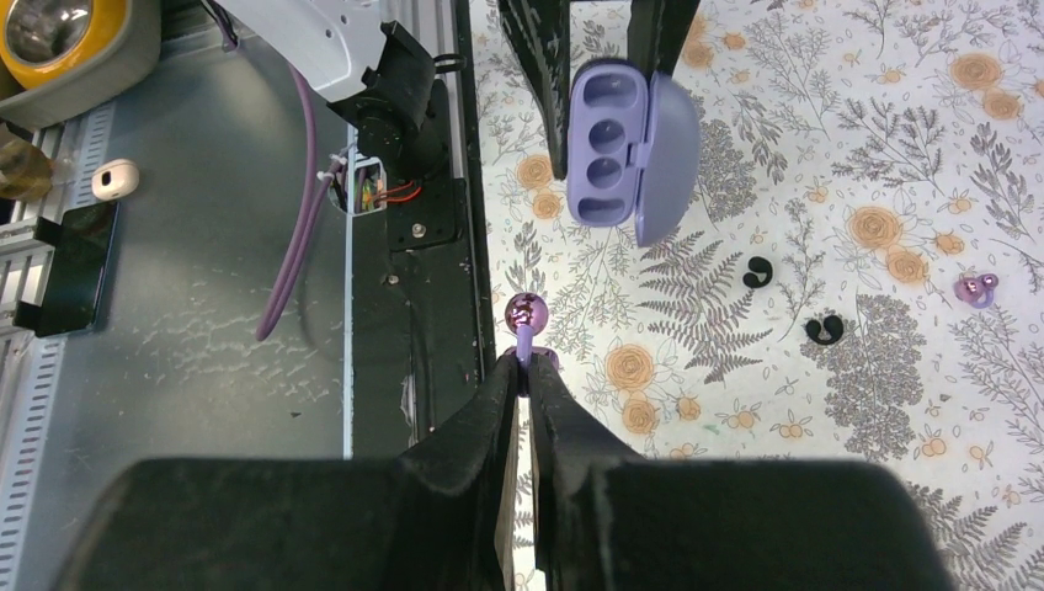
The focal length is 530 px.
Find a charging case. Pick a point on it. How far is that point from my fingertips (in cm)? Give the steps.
Where the fingertips would meet: at (524, 367), depth: about 14.9 cm
Charging case: at (632, 116), depth: about 18.6 cm
Forward = object depth - fingertip depth = 18.6 - 14.9 = 3.7 cm
Right of the fingertips: about 3.8 cm
Down from the fingertips: about -8.3 cm
Distance = sqrt(forward^2 + right^2 + down^2) = sqrt(3.7^2 + 3.8^2 + (-8.3)^2) = 9.8 cm
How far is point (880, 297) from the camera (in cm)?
42.7
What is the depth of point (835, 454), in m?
0.40
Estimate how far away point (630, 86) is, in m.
0.18
